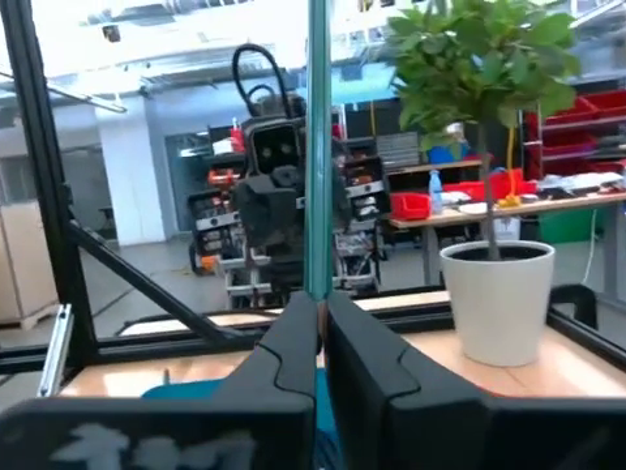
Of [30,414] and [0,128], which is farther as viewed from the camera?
[0,128]

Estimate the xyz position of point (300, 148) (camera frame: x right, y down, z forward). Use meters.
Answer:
(-0.013, -0.082, 0.399)

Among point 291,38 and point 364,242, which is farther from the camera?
point 291,38

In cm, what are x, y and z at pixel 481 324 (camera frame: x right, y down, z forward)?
(20.6, 11.0, 53.5)

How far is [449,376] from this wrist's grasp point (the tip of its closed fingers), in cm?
4.9

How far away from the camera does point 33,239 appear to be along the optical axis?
354.5cm

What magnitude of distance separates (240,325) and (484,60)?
523mm

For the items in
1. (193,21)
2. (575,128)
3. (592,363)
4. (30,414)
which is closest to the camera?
(30,414)

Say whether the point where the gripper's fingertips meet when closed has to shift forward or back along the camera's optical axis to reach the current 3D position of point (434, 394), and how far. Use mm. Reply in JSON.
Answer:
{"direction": "back", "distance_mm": 50}

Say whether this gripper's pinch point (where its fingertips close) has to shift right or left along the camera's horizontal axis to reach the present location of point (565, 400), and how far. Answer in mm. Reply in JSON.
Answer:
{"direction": "right", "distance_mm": 20}

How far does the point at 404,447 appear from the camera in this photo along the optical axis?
54 millimetres

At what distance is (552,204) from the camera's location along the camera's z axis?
2321mm

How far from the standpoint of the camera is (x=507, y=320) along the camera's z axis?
0.521 metres

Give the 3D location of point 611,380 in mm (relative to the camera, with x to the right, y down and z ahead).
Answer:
(326, 160, 488)

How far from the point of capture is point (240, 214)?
0.358 meters

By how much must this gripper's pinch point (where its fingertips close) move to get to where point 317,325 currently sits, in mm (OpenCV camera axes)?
(0, -1, -25)

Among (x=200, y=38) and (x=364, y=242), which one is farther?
(x=200, y=38)

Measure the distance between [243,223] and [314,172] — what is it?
259 millimetres

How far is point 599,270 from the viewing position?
3256 mm

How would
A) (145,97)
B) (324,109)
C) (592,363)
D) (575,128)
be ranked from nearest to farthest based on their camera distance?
1. (324,109)
2. (592,363)
3. (575,128)
4. (145,97)

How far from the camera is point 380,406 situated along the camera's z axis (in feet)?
0.205

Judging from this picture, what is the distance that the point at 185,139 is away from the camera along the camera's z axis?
5154 mm

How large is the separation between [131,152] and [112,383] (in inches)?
202.12

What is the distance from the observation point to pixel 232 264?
2.391m

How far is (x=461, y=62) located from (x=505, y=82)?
5.4cm

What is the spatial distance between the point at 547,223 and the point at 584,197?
1.700 meters

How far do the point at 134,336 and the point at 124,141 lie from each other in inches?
198.43
